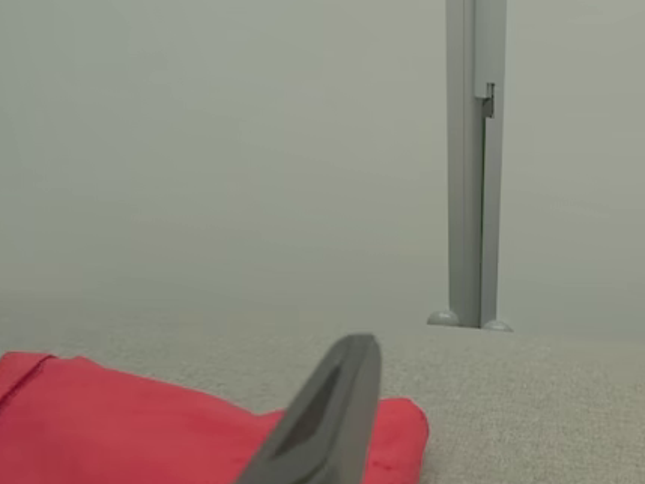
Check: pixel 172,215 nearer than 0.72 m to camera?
nope
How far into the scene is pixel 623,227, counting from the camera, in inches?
28.6 in
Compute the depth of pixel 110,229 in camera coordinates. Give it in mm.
983 mm
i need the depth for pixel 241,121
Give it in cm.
87.2 cm
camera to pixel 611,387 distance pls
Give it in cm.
40.6 cm
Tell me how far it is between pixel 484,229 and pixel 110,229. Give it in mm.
457 mm
